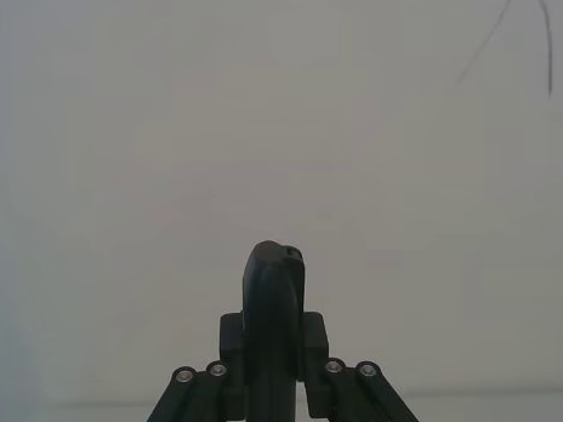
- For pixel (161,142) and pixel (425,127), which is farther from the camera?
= pixel (161,142)
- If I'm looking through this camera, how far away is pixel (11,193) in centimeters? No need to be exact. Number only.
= 72
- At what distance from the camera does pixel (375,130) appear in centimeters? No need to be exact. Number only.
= 52
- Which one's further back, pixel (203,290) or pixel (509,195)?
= pixel (203,290)
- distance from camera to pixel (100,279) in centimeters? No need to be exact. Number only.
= 69
